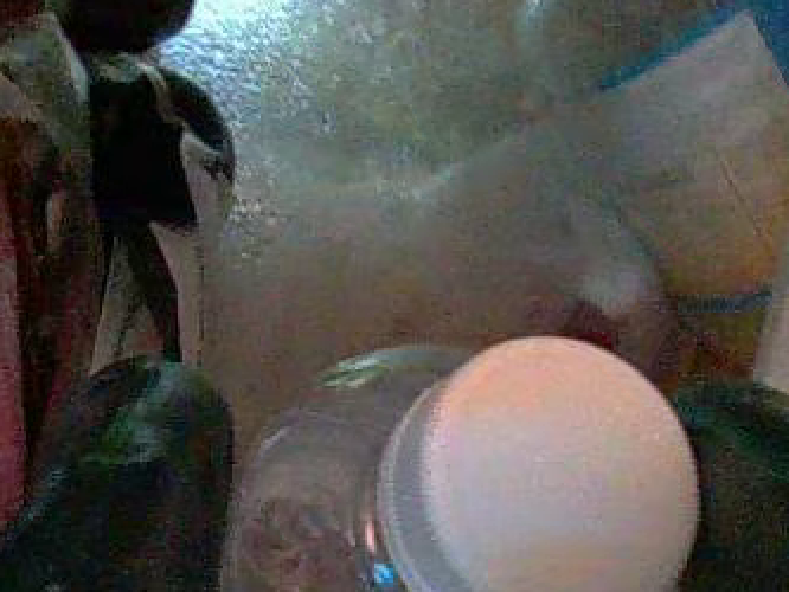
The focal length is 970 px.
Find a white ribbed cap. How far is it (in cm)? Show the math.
Location: (541, 505)
Opposite edges: (379, 517), (692, 464)
Size in pixels = √((692 − 379)² + (517 − 464)²) = 317 px
Physical size ≈ 3.0 cm
Distance from the camera = focal length × physical size ÷ size in pixels = 970 × 3.0 ÷ 317 = 9.2 cm
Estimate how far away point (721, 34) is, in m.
0.235
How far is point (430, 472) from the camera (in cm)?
9.0
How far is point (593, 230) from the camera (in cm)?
28.5
